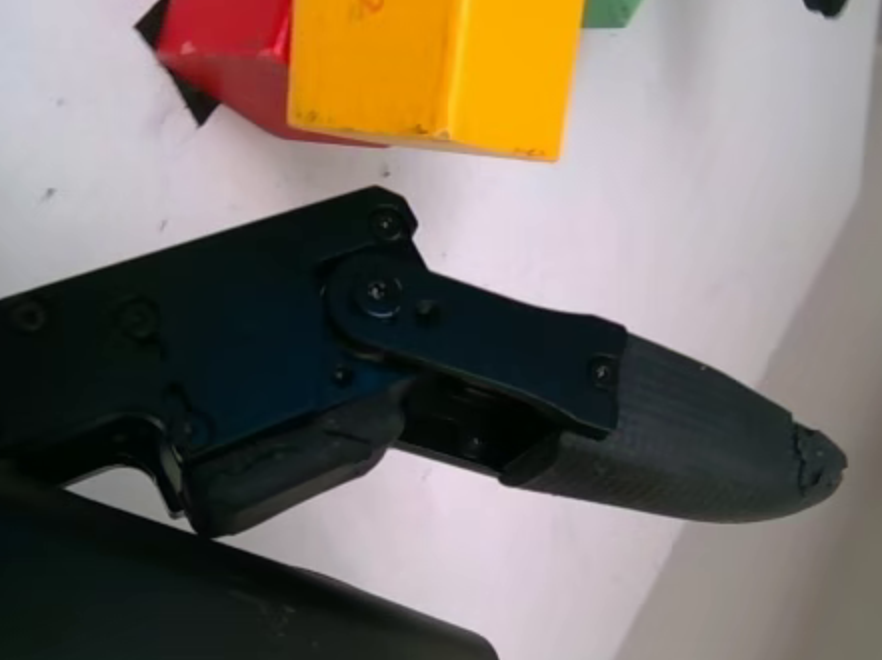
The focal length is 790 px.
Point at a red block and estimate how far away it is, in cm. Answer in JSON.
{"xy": [227, 55], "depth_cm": 17.6}
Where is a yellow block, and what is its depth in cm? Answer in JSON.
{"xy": [437, 55], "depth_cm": 14.7}
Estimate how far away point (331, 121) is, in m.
0.17
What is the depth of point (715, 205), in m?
0.55
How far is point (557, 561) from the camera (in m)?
0.52
